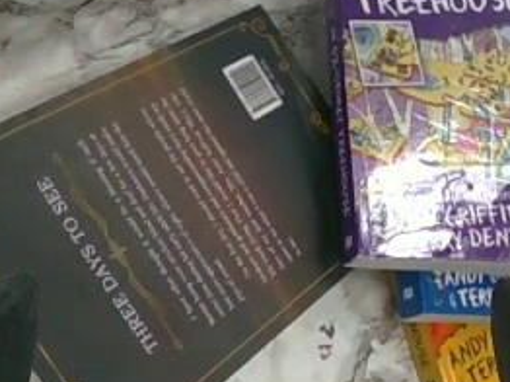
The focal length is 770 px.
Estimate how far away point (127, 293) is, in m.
0.326
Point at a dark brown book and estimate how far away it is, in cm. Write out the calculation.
Location: (164, 193)
Opposite edges: (76, 89), (249, 355)
Apparent span = √((249 − 76)² + (355 − 89)²) = 317 px
Physical span ≈ 14.3 cm
Distance = focal length × physical span / apparent span = 770 × 14.3 / 317 = 34.7 cm
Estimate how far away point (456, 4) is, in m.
0.442
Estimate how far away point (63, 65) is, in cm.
37.7
